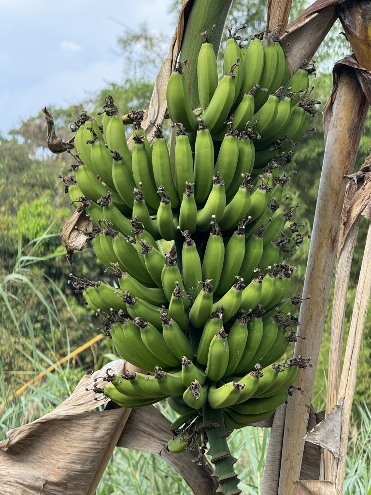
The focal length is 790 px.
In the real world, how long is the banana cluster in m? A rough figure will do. 0.8
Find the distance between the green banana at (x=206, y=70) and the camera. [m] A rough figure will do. 1.5
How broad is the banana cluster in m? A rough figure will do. 0.4
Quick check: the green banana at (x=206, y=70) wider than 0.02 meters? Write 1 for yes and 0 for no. 1
